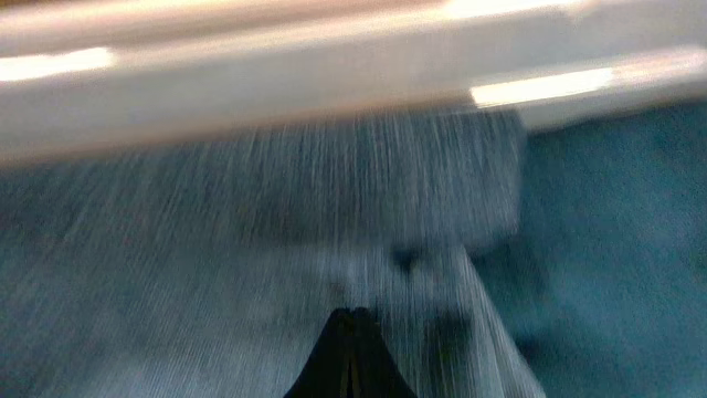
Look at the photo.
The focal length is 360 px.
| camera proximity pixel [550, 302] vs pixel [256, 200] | pixel [550, 302] |
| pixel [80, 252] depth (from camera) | 151 mm |
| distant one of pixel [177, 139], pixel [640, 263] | pixel [177, 139] |
